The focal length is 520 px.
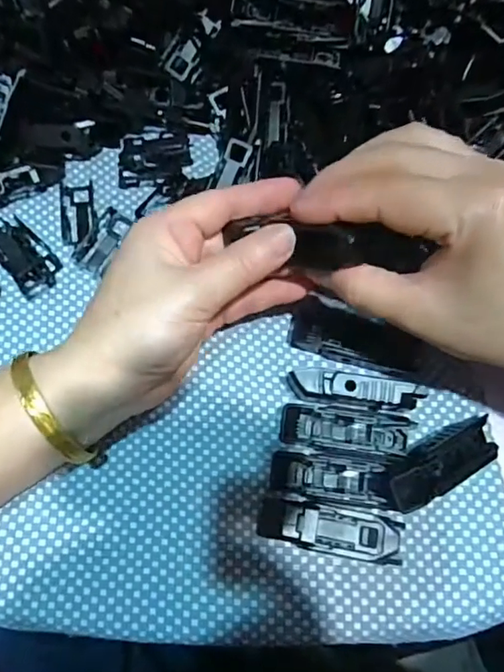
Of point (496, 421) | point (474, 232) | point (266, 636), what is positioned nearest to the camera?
point (474, 232)

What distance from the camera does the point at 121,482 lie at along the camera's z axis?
25.7 centimetres

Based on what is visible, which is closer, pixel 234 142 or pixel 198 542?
pixel 198 542

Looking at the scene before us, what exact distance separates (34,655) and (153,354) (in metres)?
0.21

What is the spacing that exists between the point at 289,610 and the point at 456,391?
0.453ft

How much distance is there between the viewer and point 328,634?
23.6cm

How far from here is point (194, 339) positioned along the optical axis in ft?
0.72

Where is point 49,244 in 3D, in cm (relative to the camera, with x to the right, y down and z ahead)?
(-11.6, -5.3, 30.1)

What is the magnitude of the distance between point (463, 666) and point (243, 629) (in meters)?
0.28

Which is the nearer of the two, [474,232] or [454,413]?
[474,232]

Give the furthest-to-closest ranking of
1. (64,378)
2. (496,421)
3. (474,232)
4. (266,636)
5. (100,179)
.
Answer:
1. (100,179)
2. (496,421)
3. (266,636)
4. (64,378)
5. (474,232)

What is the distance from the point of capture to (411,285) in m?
0.21

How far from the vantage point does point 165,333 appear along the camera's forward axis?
0.21 metres

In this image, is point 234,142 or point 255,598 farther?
point 234,142

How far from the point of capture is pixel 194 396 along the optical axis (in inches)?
10.69

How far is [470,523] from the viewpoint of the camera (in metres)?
0.25

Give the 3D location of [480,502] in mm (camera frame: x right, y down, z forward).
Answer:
(112, 82, 254)

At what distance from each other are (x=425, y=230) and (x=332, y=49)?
16.1cm

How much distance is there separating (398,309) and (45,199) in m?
0.22

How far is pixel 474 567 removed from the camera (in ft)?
0.80

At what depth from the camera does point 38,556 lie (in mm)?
246

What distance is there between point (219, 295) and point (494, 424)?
0.16 meters

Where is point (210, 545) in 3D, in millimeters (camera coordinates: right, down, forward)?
(-20, 100, 247)
